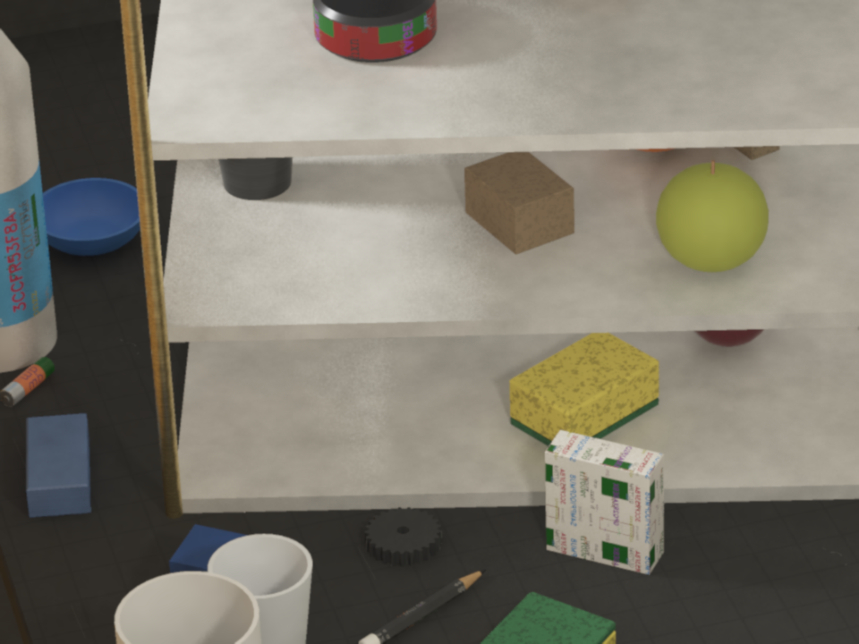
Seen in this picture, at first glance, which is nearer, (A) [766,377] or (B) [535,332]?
(B) [535,332]

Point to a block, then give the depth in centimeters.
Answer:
(58,465), 271.7 centimeters

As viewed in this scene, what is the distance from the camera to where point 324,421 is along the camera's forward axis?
109.21 inches

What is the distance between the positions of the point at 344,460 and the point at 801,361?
0.352m

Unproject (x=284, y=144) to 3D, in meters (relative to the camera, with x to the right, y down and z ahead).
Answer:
(-0.096, -0.118, 2.536)

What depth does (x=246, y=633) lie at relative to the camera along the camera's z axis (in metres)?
2.417

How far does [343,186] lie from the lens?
2.762 metres

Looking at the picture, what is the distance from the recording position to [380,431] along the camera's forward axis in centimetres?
276.2

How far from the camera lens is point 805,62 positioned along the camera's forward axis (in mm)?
2598

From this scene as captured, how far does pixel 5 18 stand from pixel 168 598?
0.920 m

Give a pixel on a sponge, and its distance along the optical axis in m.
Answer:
(584,389), 2.728 m

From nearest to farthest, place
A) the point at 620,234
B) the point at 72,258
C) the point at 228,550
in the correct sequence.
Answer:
the point at 228,550 < the point at 620,234 < the point at 72,258

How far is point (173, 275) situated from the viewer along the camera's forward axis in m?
2.673

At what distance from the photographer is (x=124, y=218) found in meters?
3.017

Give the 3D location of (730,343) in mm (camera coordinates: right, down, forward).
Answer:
(221, 15, 2812)

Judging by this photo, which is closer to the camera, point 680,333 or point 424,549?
point 424,549

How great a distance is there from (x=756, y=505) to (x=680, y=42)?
0.334 m

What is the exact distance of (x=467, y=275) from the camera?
266.0 cm

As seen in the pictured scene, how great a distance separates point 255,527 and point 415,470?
12.2cm
